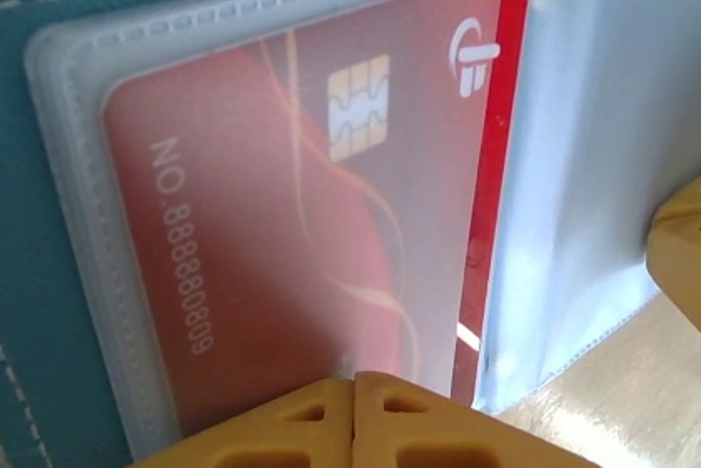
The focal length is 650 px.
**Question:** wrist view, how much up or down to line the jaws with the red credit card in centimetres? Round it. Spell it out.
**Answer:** up four centimetres

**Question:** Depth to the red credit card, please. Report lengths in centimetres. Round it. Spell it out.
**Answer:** seven centimetres

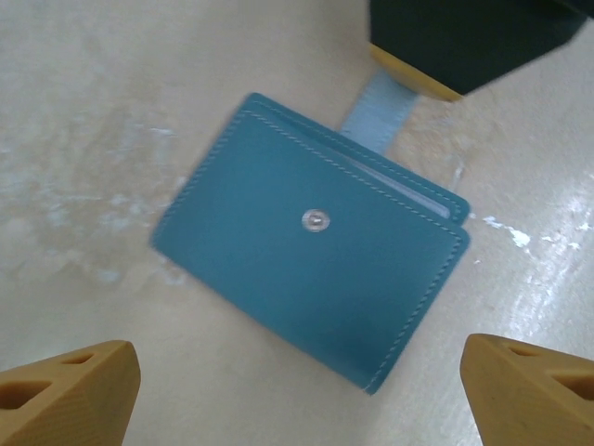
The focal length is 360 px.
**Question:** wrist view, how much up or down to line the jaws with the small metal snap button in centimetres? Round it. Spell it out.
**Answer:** up one centimetre

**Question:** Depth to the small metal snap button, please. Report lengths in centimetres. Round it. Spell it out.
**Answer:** fourteen centimetres

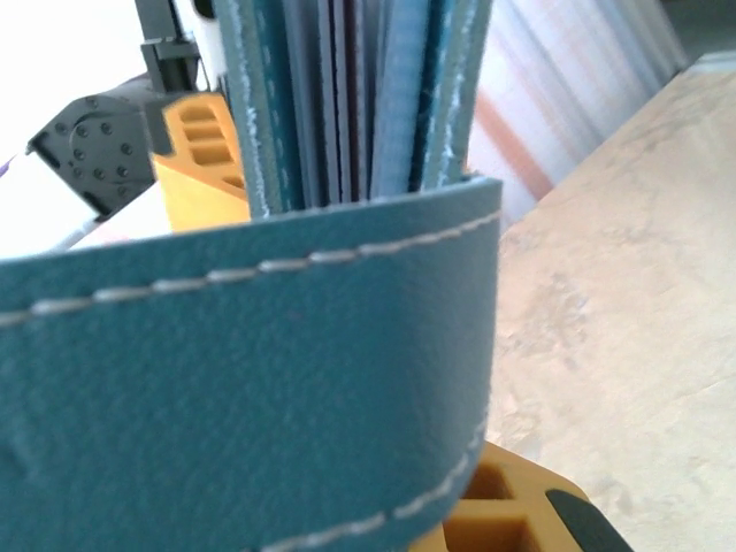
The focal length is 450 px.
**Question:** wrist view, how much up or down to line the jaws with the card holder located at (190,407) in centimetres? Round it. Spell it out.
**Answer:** up four centimetres

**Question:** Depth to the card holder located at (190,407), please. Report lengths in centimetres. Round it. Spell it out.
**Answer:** four centimetres

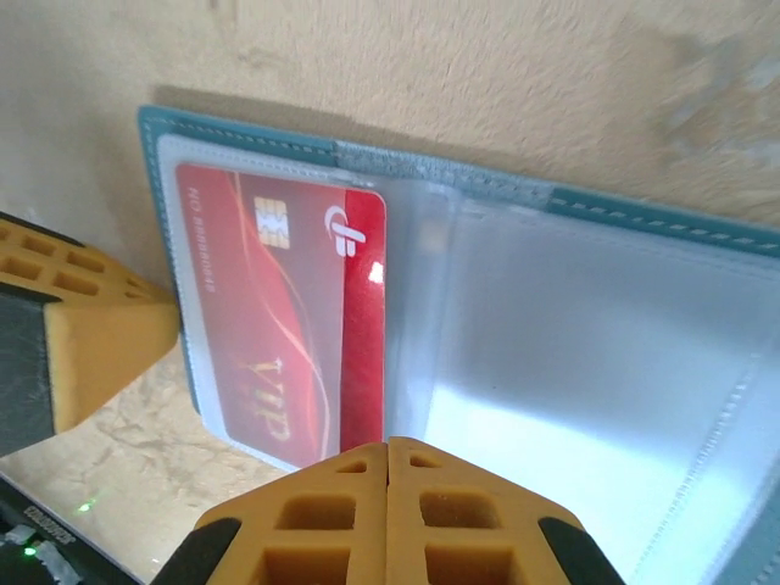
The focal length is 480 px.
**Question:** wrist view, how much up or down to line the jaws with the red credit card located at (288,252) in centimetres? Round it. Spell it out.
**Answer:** up three centimetres

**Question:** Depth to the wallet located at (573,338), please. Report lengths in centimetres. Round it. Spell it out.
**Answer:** nine centimetres

